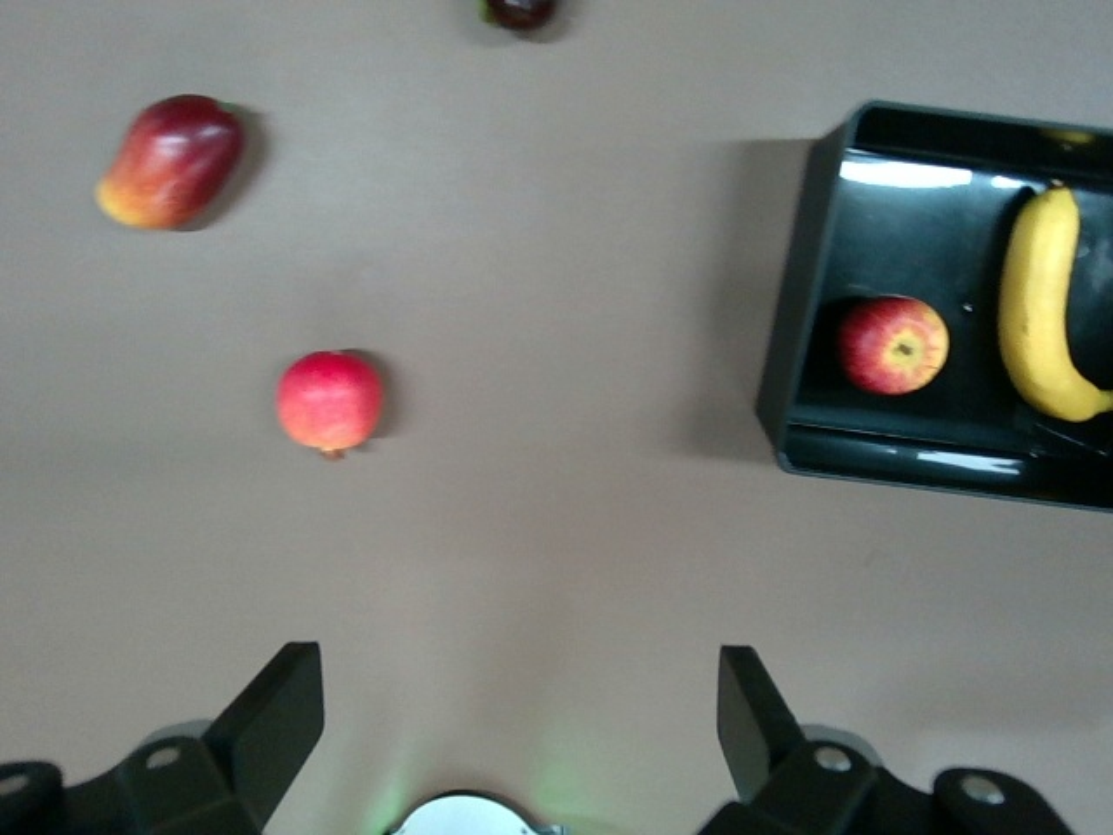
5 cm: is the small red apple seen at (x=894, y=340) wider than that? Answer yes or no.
yes
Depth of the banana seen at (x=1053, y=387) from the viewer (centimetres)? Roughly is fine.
around 51 cm
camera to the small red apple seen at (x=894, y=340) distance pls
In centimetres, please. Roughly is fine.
around 48 cm
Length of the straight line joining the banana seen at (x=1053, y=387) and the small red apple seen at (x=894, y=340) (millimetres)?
around 145 mm
